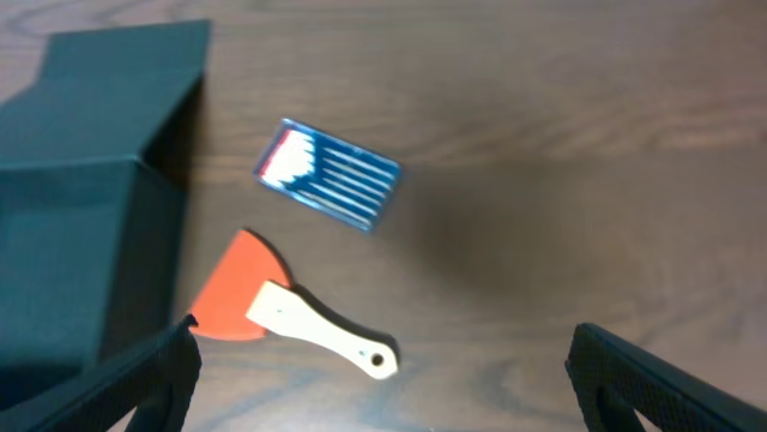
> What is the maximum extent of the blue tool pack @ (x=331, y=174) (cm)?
13.4cm
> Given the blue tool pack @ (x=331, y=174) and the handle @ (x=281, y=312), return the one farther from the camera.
The blue tool pack
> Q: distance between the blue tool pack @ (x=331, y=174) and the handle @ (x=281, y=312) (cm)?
13.8cm
